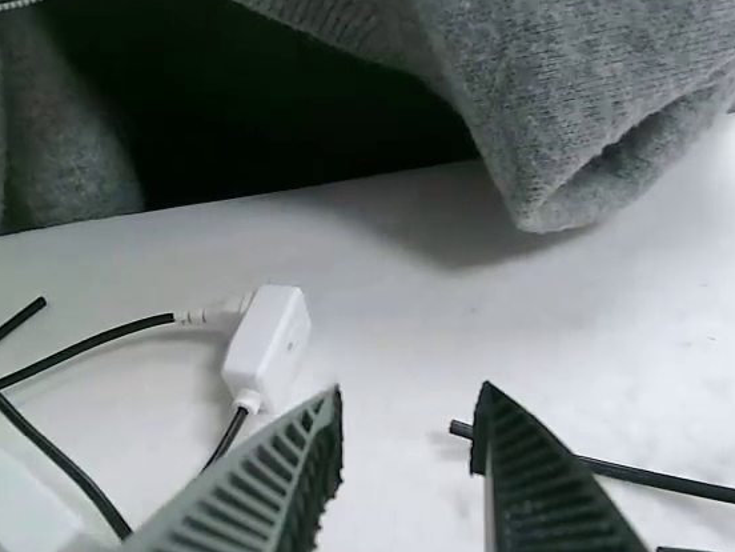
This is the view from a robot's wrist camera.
**How much distance separates the camera from the white plug located at (x=266, y=340), in meters?**
0.230 meters

**From the camera's point of view, is the spot at (x=418, y=463) or the spot at (x=469, y=227) farther away?**
the spot at (x=469, y=227)

**What distance separates the spot at (x=252, y=319) from the camera, in meters?**
0.238 meters

**Work out how far the spot at (x=216, y=483) is from the spot at (x=252, y=319). I need it in meters.**
0.143 meters

**The spot at (x=686, y=164) — depth, in meters?**
0.313 meters

**In this picture, how far from the camera is the spot at (x=525, y=62), in meters?**
0.242 meters

